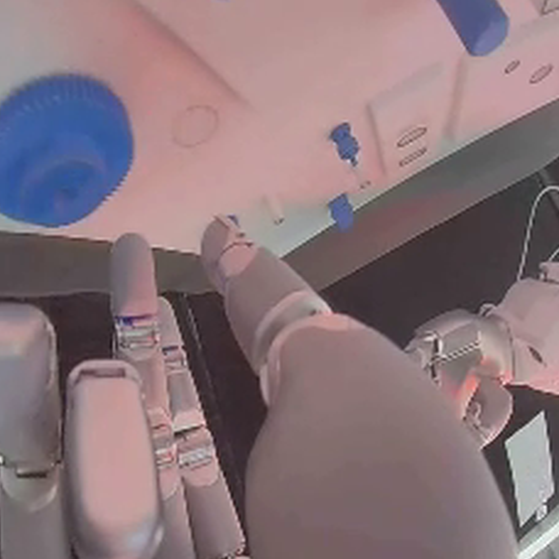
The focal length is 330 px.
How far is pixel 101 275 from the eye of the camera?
233 millimetres

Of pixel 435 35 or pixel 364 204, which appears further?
pixel 364 204

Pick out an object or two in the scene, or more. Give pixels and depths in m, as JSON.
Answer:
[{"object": "gear", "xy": [57, 150], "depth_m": 0.095}]

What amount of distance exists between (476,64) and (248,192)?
6.57 inches

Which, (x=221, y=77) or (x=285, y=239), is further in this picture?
(x=285, y=239)

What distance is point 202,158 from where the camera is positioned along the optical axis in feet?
0.573

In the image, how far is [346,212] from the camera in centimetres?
31.1

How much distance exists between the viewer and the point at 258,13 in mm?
101

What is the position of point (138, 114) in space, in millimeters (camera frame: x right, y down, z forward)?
(-56, -57, 125)

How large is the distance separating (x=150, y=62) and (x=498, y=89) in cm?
24.4

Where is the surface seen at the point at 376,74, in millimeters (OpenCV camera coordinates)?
(53, -92, 171)

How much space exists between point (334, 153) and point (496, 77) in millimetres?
128

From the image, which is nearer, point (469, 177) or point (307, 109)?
point (307, 109)

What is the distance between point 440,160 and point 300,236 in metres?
0.169

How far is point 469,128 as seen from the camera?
0.882ft

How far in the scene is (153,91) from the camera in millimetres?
120

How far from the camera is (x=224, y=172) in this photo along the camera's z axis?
0.649 ft

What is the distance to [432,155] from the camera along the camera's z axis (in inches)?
11.88
